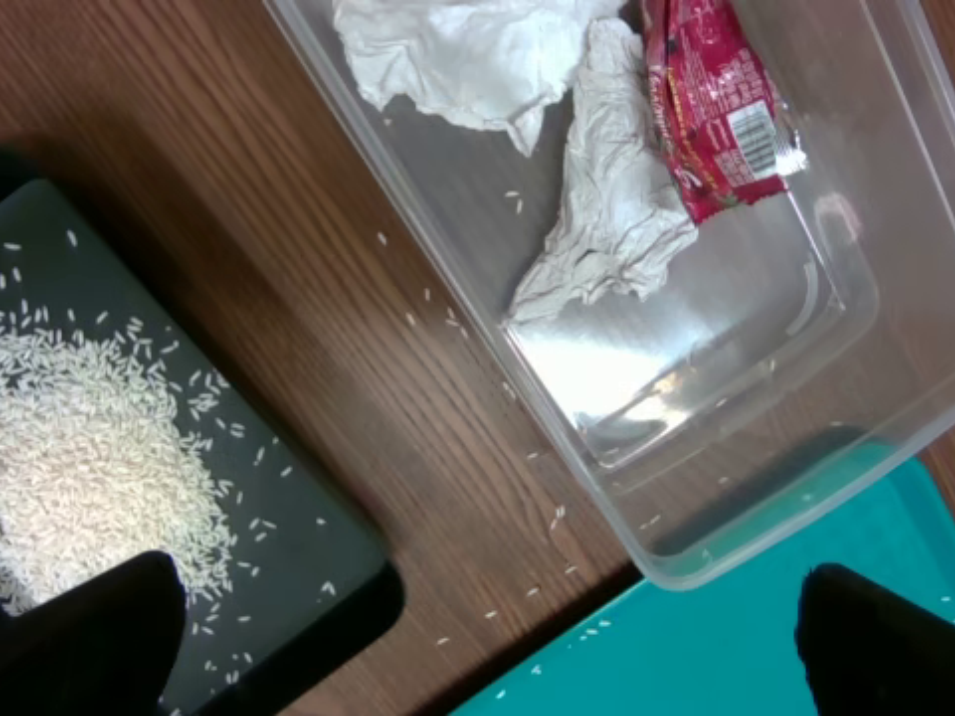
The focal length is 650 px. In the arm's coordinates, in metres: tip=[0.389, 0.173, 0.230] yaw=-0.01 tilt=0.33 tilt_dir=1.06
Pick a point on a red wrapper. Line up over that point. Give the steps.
Red wrapper: pixel (715, 100)
Where the gripper would land: (417, 347)
Error right in the picture ≈ 0.128 m
Error up in the picture ≈ 0.113 m
Picture right, in the arm's axes = (cos(yaw), sin(yaw)) = (cos(-0.01), sin(-0.01)) = (1.000, -0.010)
Picture up, in the arm's axes = (-sin(yaw), cos(yaw)) = (0.010, 1.000)
Move = error right × picture right + error up × picture up = 0.128 × (1.000, -0.010) + 0.113 × (0.010, 1.000) = (0.129, 0.112) m
Goal = tip + move = (0.389, 0.173) + (0.129, 0.112) = (0.518, 0.285) m
Length of the move = √(0.129² + 0.112²) = 0.171 m
Lined up before moving (within 0.02 m)? 0.171 ≥ 0.02, so no
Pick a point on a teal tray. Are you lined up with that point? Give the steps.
Teal tray: pixel (675, 653)
Where the gripper would land: (417, 347)
Error right in the picture ≈ 0.147 m
Error up in the picture ≈ -0.183 m
Picture right, in the arm's axes = (cos(yaw), sin(yaw)) = (cos(-0.01), sin(-0.01)) = (1.000, -0.010)
Picture up, in the arm's axes = (-sin(yaw), cos(yaw)) = (0.010, 1.000)
Move = error right × picture right + error up × picture up = 0.147 × (1.000, -0.010) + (-0.183) × (0.010, 1.000) = (0.145, -0.184) m
Goal = tip + move = (0.389, 0.173) + (0.145, -0.184) = (0.534, -0.011) m
Length of the move = √(0.145² + (-0.184)²) = 0.234 m
Lined up (within 0.02 m)? 0.234 ≥ 0.02, so no
